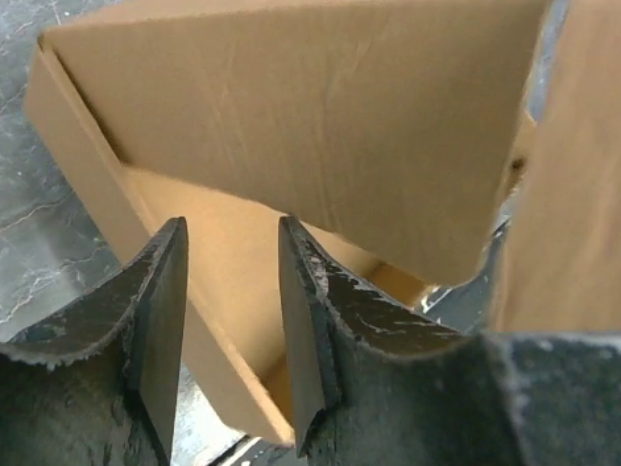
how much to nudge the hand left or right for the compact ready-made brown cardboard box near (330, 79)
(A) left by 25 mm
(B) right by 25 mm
B

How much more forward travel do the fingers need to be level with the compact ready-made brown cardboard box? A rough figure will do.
10 mm

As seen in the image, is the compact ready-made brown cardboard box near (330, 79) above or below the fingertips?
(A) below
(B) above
B

